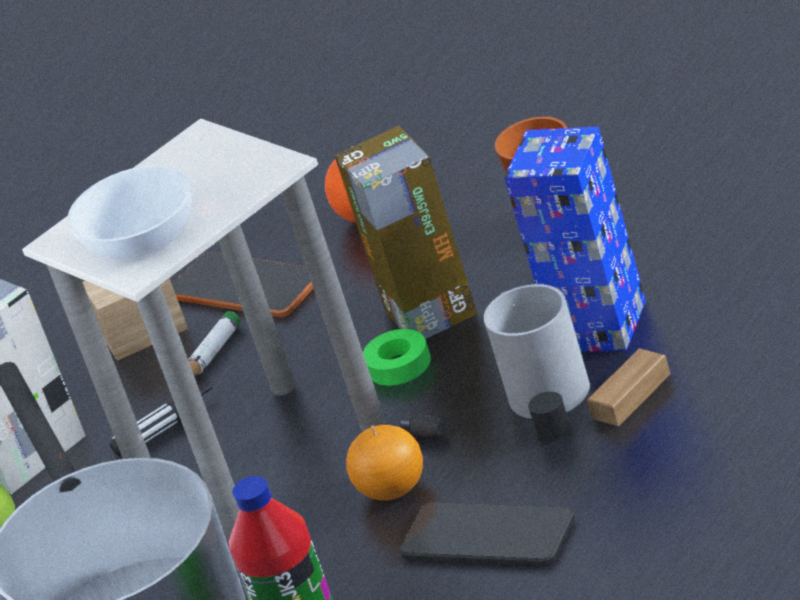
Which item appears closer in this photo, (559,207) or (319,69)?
(559,207)

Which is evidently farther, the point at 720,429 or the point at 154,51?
the point at 154,51

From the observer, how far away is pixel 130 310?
3.21 metres

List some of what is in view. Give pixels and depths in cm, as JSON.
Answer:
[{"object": "cylinder", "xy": [549, 416], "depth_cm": 292.7}, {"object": "box", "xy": [406, 233], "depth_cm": 306.0}]

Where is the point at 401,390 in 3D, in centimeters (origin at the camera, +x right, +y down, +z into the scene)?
(0.1, 8.4, 306.6)

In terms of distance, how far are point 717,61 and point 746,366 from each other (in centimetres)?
52.9

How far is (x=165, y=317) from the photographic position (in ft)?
9.20

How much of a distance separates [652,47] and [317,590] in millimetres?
919

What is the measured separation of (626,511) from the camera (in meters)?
2.83

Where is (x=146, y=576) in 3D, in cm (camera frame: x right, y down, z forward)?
(-22.6, 24.6, 293.1)

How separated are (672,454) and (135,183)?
0.53 m

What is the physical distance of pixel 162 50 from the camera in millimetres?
3716

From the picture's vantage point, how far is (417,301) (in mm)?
3099

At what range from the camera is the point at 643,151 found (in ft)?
10.79

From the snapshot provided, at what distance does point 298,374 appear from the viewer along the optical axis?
123.24 inches

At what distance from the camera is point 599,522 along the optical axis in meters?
2.83

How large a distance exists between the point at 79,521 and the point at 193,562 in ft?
0.63
